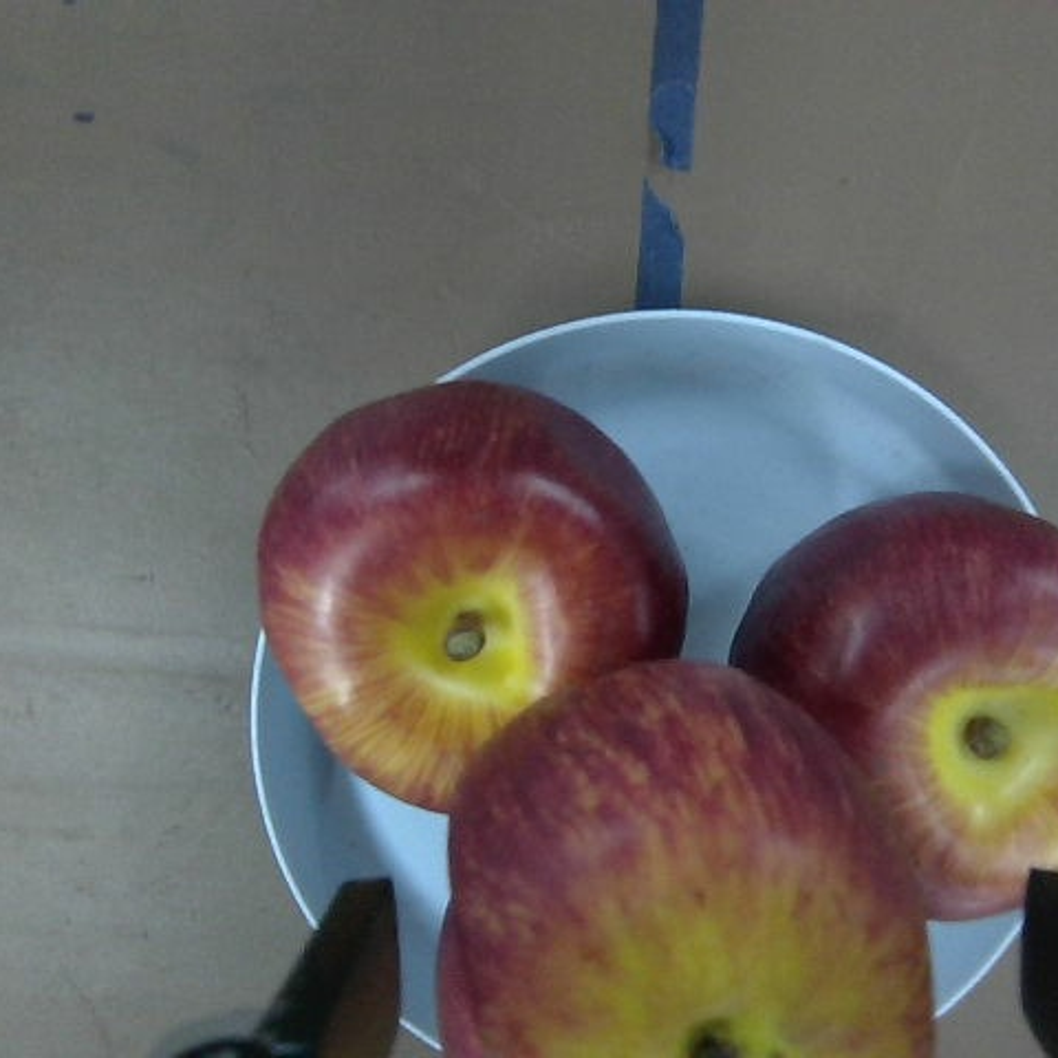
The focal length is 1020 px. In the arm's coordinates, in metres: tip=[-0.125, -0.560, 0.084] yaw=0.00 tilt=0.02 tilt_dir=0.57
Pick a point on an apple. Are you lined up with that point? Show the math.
Apple: at (688, 882)
Spot straight below the gripper: (674, 739)
Gap right in the image ≈ -0.005 m
Gap up in the image ≈ 0.022 m (measured in the arm's xy plane; from this camera angle, the point appears below the landing spot)
Image right, in the arm's axes = (cos(yaw), sin(yaw)) = (cos(0.00), sin(0.00)) = (1.000, 0.000)
Image up, in the arm's axes = (-sin(yaw), cos(yaw)) = (0.000, 1.000)
Move = gap right * image right + gap up * image up = -0.005 * (1.000, 0.000) + 0.022 * (0.000, 1.000) = (-0.005, 0.022) m
Target = tip + move = (-0.125, -0.560) + (-0.005, 0.022) = (-0.130, -0.538) m
Distance to move = sqrt((-0.005)^2 + 0.022^2) = 0.023 m
Lined up (within 0.02 m)? 0.023 >= 0.02, so no
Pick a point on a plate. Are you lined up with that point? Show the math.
Plate: at (801, 419)
Spot straight below the gripper: (674, 739)
Gap right in the image ≈ 0.028 m
Gap up in the image ≈ 0.076 m
Image right, in the arm's axes = (cos(yaw), sin(yaw)) = (cos(0.00), sin(0.00)) = (1.000, 0.000)
Image up, in the arm's axes = (-sin(yaw), cos(yaw)) = (0.000, 1.000)
Move = gap right * image right + gap up * image up = 0.028 * (1.000, 0.000) + 0.076 * (0.000, 1.000) = (0.028, 0.076) m
Target = tip + move = (-0.125, -0.560) + (0.028, 0.076) = (-0.097, -0.484) m
Distance to move = sqrt(0.028^2 + 0.076^2) = 0.081 m
Lined up (within 0.02 m)? 0.081 >= 0.02, so no
